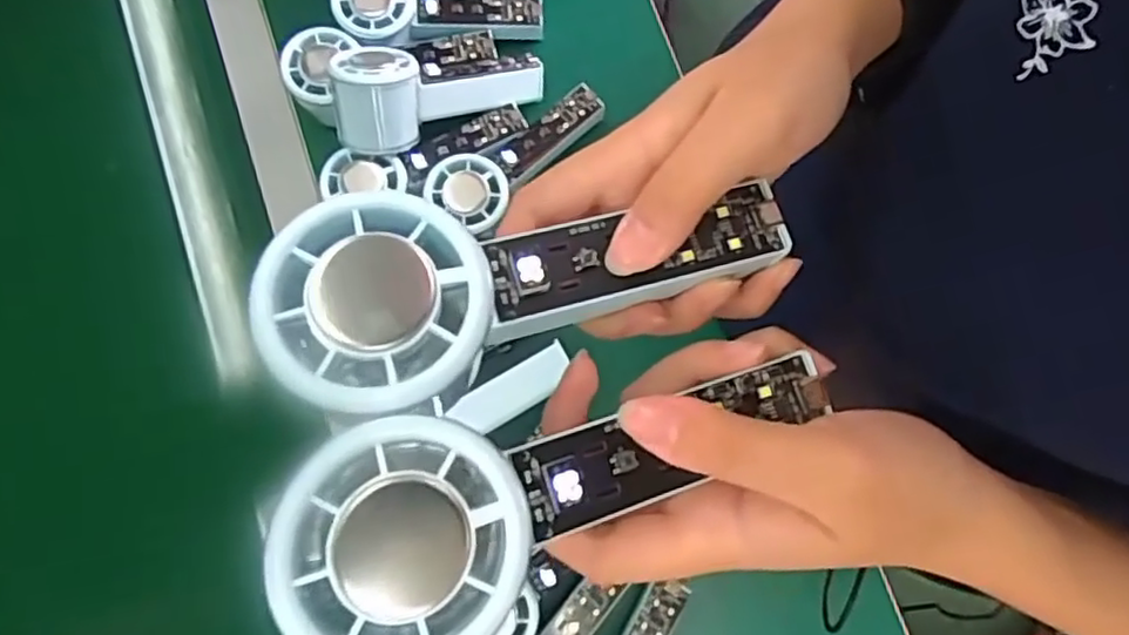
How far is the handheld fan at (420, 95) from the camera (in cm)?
53.8
